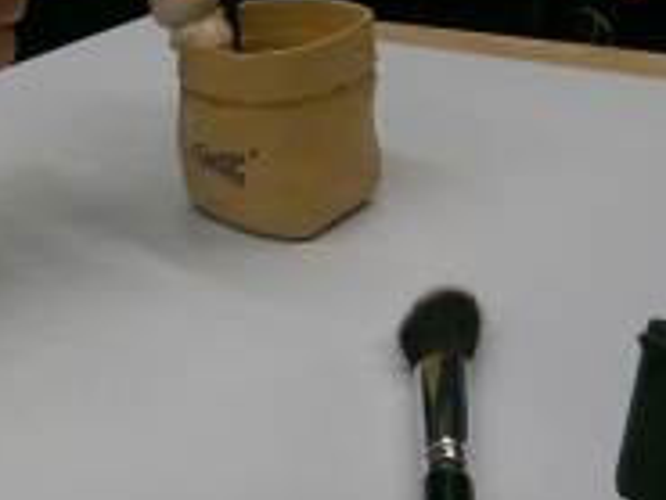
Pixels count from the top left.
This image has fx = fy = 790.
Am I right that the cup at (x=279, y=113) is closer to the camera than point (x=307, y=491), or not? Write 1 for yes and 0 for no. 0
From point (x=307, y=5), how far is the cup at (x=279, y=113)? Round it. 7cm
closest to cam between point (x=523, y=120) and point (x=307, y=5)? point (x=307, y=5)
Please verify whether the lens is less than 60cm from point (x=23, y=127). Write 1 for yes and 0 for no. 1
